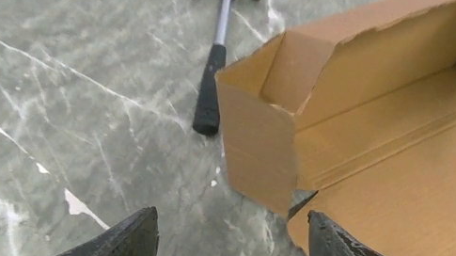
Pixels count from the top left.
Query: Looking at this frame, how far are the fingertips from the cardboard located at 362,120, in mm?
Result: 198 millimeters
